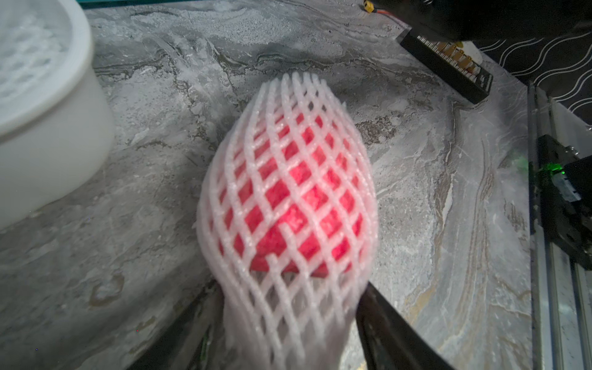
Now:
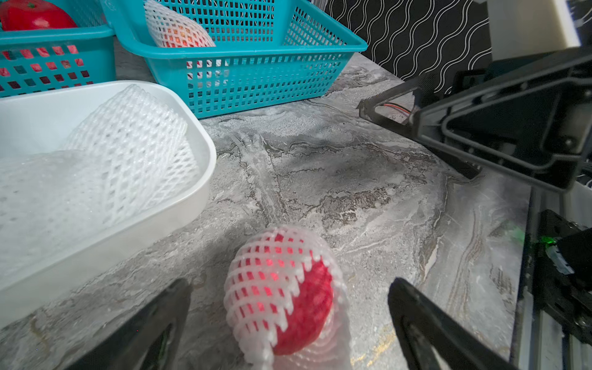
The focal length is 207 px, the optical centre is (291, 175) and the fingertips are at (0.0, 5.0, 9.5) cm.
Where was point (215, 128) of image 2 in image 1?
[124, 24]
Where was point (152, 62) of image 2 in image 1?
out of view
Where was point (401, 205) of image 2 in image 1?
[409, 138]
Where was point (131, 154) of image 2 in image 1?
out of view
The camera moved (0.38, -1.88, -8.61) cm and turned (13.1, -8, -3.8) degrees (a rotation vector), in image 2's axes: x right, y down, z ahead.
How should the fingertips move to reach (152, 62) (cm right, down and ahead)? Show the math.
In image 1: out of view, so can't triangulate
Depth ~ 20.5 cm
Right of the camera ~ -13.8 cm
Down from the camera ~ -10.4 cm
Offset = (right, down, depth) - fingertips = (-13.8, -10.4, 20.5) - (0.0, 5.0, 9.5) = (-13.8, -15.4, 11.0) cm
Between the fingers? no
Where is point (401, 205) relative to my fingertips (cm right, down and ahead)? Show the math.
In image 1: (409, 138)
Lens distortion: small
With the camera's turn undone = (409, 138) rotated by (-13.1, 8, 3.8) degrees = (450, 194)
Parallax in x = 450 - 401 = 49 px
Pixels from centre = 450 - 291 = 159 px
Depth = (focal length * move right - pixels from centre * move ahead) / parallax = (207 * 0.38 - 159 * (-8.61)) / 49 = (78.66 - (-1368.99)) / 49 = 1447.65 / 49 = 29.5 cm
Right of the camera ~ 15.7 cm
Down from the camera ~ 4.1 cm
Offset = (right, down, depth) - fingertips = (15.7, 4.1, 29.5) - (0.0, 5.0, 9.5) = (15.7, -0.9, 20.0) cm
Between the fingers? no
